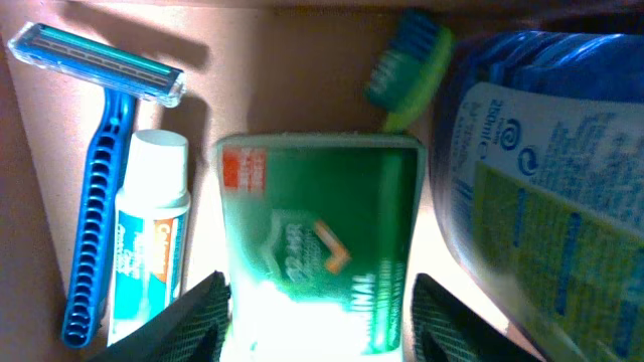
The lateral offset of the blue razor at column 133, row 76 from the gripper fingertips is 5 cm left.
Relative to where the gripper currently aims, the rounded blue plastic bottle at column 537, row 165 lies 4 cm right and 5 cm up.
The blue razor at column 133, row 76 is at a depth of 9 cm.
